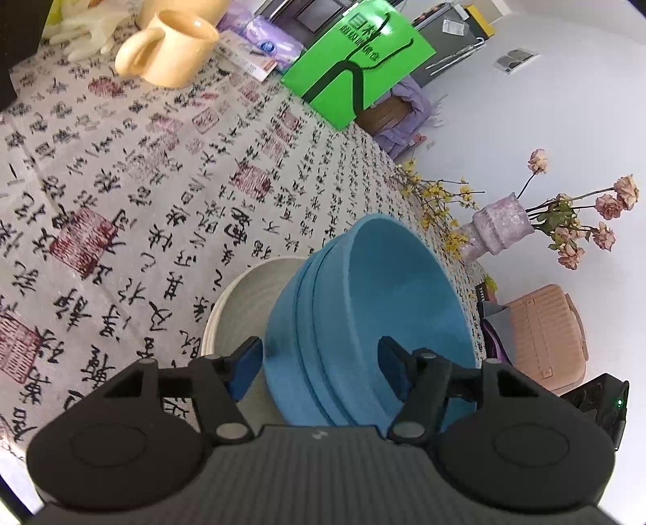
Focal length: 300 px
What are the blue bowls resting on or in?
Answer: A whitish round dish
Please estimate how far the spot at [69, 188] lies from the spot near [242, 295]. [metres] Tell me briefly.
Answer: Roughly 0.163 metres in a straight line.
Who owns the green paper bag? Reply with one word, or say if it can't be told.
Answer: Unknown
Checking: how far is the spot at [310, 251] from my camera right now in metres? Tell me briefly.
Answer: About 0.336 metres from the camera.
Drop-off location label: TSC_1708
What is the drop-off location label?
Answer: TSC_1708
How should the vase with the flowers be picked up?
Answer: Grip it gently around its body and keep it upright so the flowers don't fall out.
